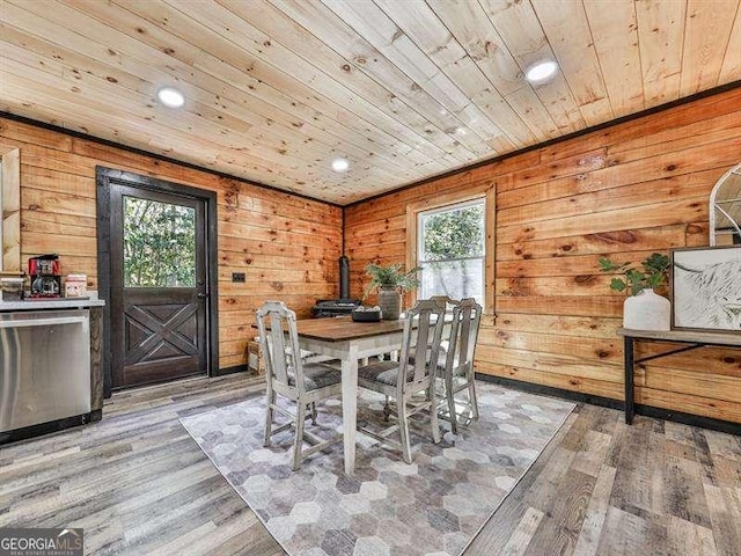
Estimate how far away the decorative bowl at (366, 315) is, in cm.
250.4
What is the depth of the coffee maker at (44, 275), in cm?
250.2
